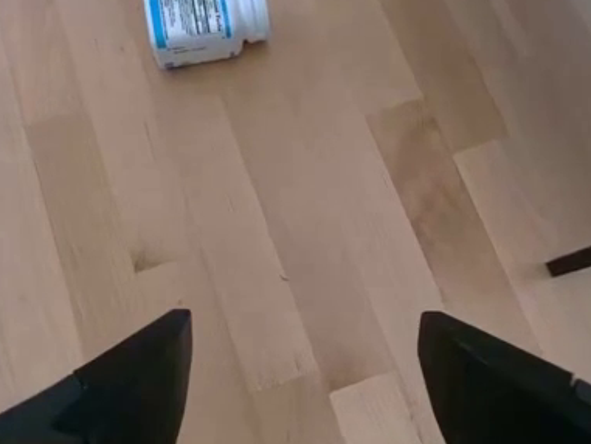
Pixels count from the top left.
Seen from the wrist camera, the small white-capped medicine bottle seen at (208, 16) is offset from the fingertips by 4.7 cm left.
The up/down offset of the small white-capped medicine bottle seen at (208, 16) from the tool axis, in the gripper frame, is 7.9 cm up.
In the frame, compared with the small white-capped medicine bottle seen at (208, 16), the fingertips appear lower.
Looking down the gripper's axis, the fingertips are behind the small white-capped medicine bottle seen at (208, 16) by 27.7 cm.
